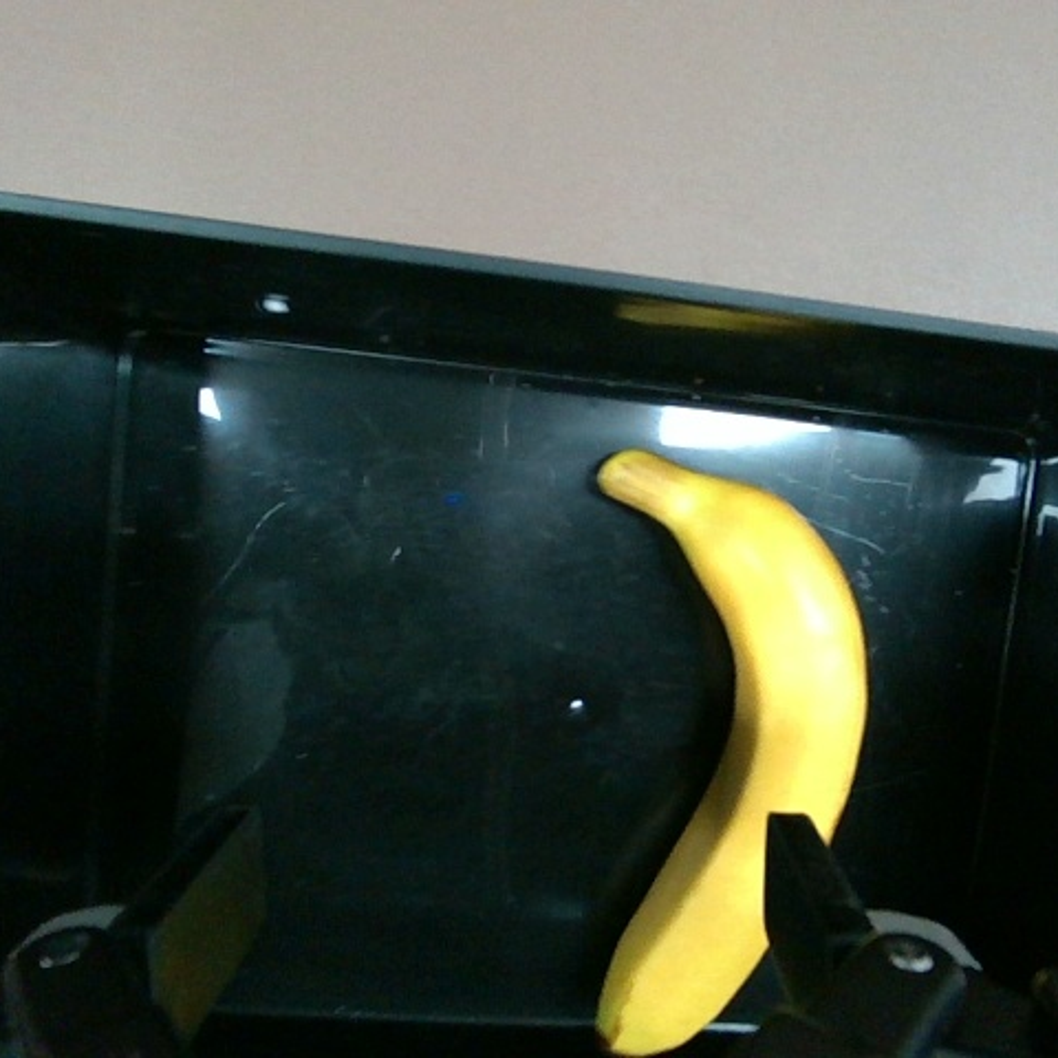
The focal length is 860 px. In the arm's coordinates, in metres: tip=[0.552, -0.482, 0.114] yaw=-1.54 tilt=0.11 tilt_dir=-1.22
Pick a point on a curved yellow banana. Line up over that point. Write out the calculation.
Curved yellow banana: pixel (695, 937)
Spot straight below the gripper: (499, 711)
Offset right in the picture ≈ 0.055 m
Offset up in the picture ≈ -0.062 m
Picture right, in the arm's axes = (cos(yaw), sin(yaw)) = (cos(-1.54), sin(-1.54)) = (0.031, -1.000)
Picture up, in the arm's axes = (-sin(yaw), cos(yaw)) = (1.000, 0.031)
Move = offset right × picture right + offset up × picture up = 0.055 × (0.031, -1.000) + (-0.062) × (1.000, 0.031) = (-0.060, -0.057) m
Goal = tip + move = (0.552, -0.482) + (-0.060, -0.057) = (0.492, -0.539) m
Length of the move = √((-0.060)² + (-0.057)²) = 0.083 m
Lined up before the move (within 0.02 m)? 0.083 ≥ 0.02, so no
